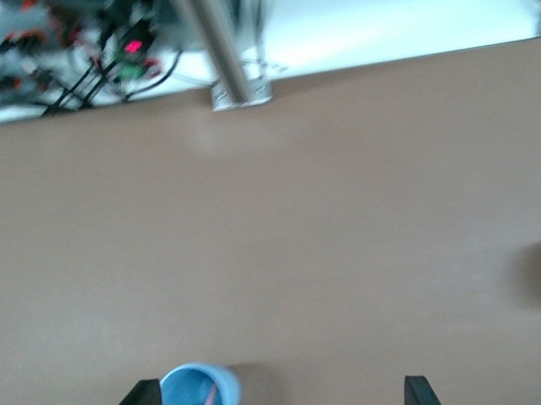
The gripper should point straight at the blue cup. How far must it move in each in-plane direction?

Left: 13.7cm, down: 15.9cm

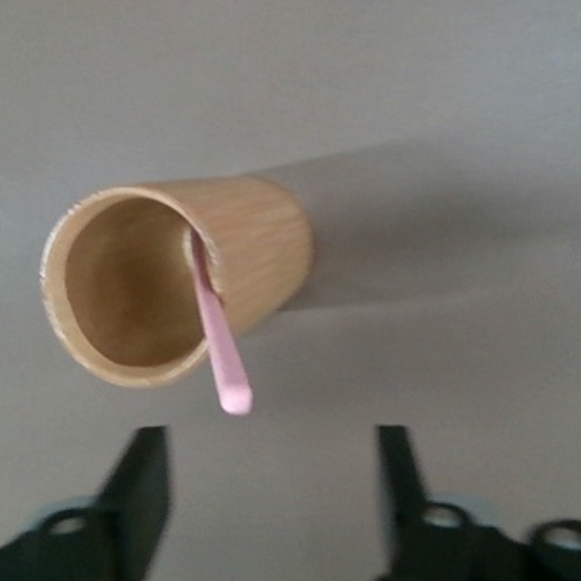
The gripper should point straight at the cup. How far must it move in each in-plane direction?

Left: 8.6cm, up: 1.2cm

